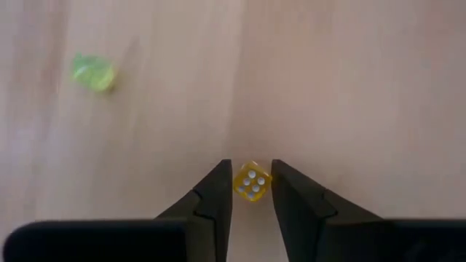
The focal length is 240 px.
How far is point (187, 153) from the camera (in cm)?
12.0
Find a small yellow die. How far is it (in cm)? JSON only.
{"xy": [252, 181], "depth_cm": 11.0}
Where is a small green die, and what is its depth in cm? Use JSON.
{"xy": [92, 73], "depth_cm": 12.2}
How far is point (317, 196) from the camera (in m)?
0.071
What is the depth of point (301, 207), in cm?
7.2
